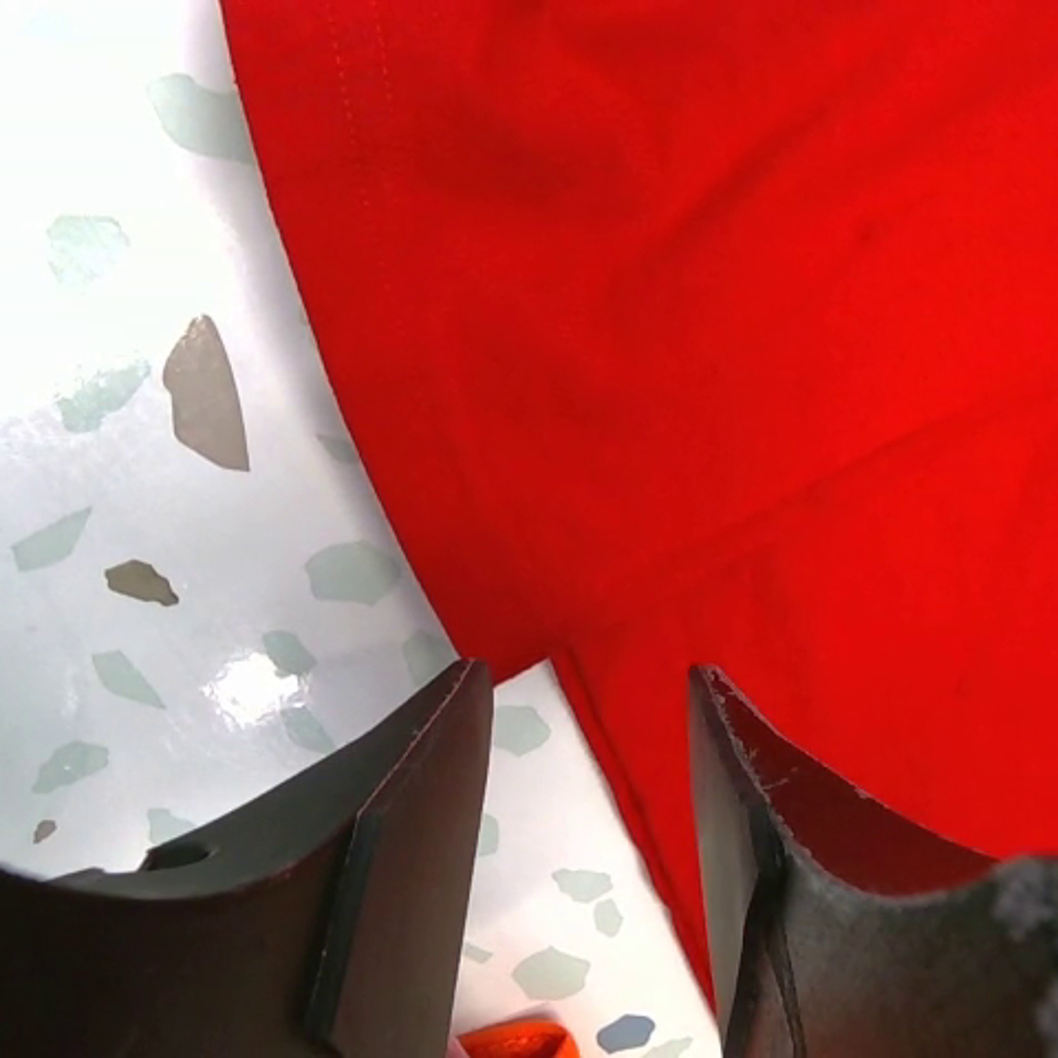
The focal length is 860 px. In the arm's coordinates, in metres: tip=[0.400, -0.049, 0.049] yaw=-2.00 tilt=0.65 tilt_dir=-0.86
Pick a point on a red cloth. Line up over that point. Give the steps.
Red cloth: pixel (847, 353)
Spot straight below the gripper: (541, 609)
Offset right in the image ≈ 0.069 m
Offset up in the image ≈ 0.053 m
Image right, in the arm's axes = (cos(yaw), sin(yaw)) = (cos(-2.00), sin(-2.00)) = (-0.416, -0.909)
Image up, in the arm's axes = (-sin(yaw), cos(yaw)) = (0.909, -0.416)
Move = offset right × image right + offset up × image up = 0.069 × (-0.416, -0.909) + 0.053 × (0.909, -0.416) = (0.019, -0.085) m
New position = tip + move = (0.400, -0.049) + (0.019, -0.085) = (0.419, -0.134) m
Distance to move = √(0.019² + (-0.085)²) = 0.087 m
Lined up before the move (within 0.02 m)? 0.087 ≥ 0.02, so no
